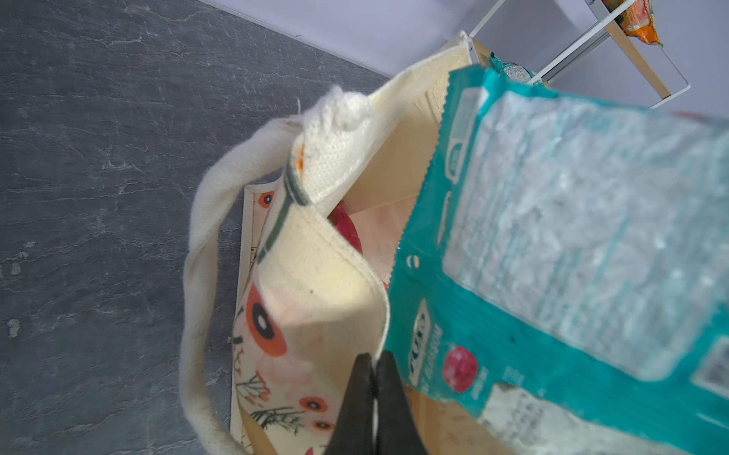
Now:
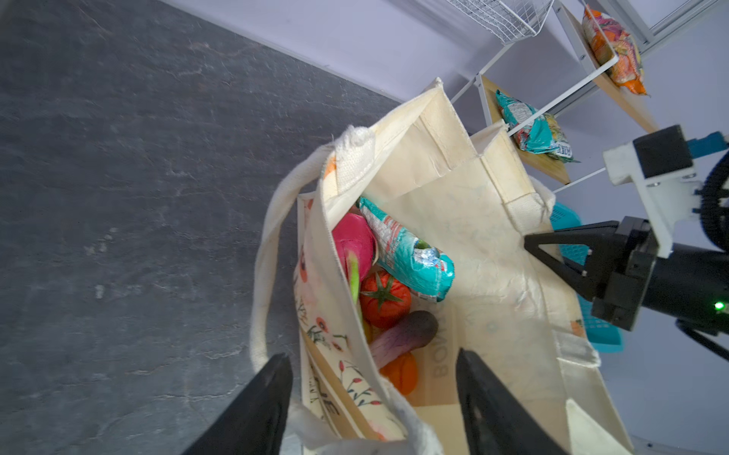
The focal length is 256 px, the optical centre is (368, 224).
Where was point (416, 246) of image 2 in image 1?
moved
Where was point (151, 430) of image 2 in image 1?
out of view
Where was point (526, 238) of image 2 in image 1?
moved
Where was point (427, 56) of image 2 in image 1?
[411, 20]
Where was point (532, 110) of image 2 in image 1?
[530, 74]
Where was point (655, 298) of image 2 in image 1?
moved
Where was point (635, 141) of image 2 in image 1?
moved
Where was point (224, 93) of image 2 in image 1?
[175, 66]
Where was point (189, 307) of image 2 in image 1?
[146, 333]
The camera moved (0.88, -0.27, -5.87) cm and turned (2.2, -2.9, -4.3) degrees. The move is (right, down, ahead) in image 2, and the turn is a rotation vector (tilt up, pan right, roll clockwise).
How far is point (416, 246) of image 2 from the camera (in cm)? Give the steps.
Same point in image 1: it moved, so can't triangulate
Depth by eye ~ 30.7 cm
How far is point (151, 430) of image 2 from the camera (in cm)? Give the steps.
Same point in image 1: out of view, so can't triangulate
Depth by eye ~ 26.6 cm
